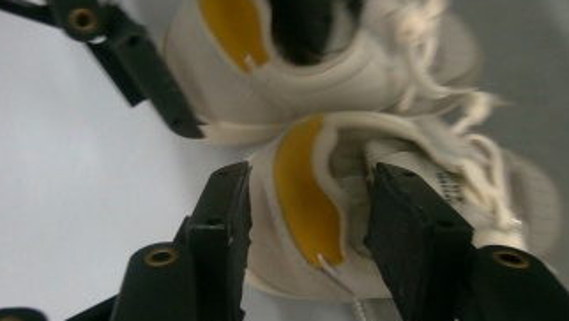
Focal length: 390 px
Comparing the surface at <531, 140> and the surface at <91, 201>, the more distant object is the surface at <531, 140>.
The real-world distance between the surface at <350, 25> and the surface at <66, 43> is approximately 137mm.
The distance from the camera to the surface at <490, 32> is 249mm.
